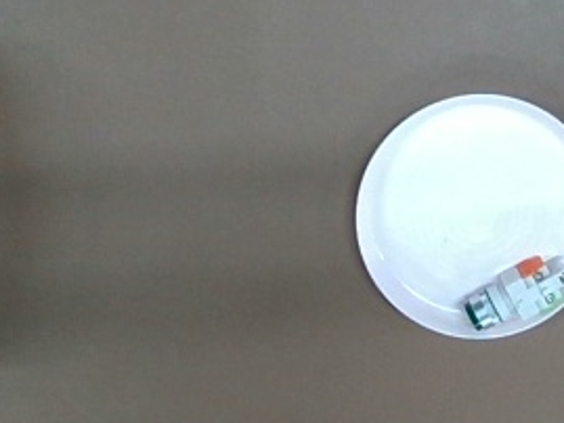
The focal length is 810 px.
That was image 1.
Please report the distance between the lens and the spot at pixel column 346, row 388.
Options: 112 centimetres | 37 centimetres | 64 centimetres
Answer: 64 centimetres
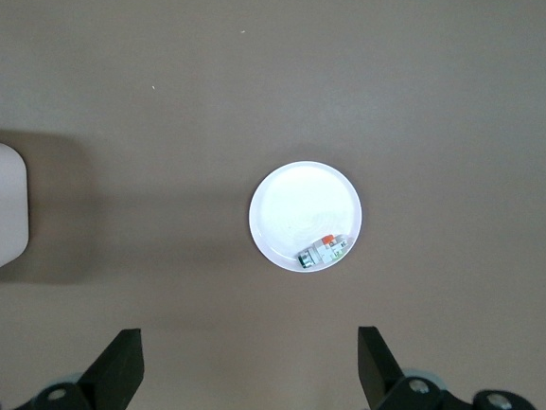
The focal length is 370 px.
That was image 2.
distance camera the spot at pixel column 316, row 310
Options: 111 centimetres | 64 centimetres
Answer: 64 centimetres
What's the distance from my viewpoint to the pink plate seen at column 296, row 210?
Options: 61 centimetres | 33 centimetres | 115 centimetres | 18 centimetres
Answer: 61 centimetres
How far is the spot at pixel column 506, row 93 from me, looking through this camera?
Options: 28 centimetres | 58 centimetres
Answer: 58 centimetres
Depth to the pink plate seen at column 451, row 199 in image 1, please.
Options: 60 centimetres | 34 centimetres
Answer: 60 centimetres
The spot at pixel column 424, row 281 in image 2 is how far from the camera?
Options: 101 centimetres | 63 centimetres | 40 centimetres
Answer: 63 centimetres
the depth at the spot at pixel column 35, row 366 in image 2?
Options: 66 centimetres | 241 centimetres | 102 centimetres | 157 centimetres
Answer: 66 centimetres
